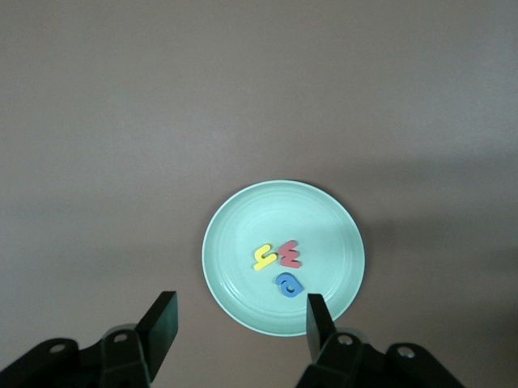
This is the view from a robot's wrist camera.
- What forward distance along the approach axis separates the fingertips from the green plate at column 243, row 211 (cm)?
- Counting only the direction the gripper points, the green plate at column 243, row 211 is ahead of the jaw tips by 24.3 cm.
